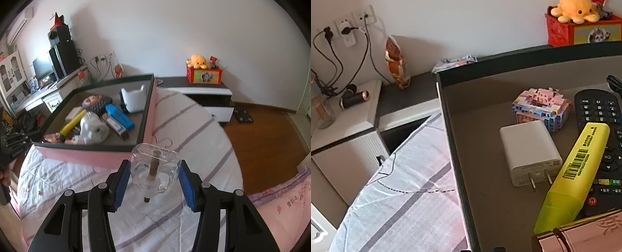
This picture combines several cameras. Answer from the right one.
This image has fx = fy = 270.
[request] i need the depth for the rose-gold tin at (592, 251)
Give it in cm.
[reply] The rose-gold tin at (592, 251) has a depth from the camera of 10.6 cm.
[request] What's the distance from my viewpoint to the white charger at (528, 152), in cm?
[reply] The distance between the lens and the white charger at (528, 152) is 19.7 cm.
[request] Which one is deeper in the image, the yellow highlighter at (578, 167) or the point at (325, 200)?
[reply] Comparing how far the point at (325, 200) and the yellow highlighter at (578, 167) are from the camera, the farther is the point at (325, 200).
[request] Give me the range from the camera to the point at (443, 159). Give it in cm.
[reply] From the viewpoint of this photo, the point at (443, 159) is 24.6 cm away.
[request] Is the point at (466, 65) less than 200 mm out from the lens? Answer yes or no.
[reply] no
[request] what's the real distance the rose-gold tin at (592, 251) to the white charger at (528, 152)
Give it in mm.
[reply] As the crow flies, the rose-gold tin at (592, 251) to the white charger at (528, 152) is 99 mm.
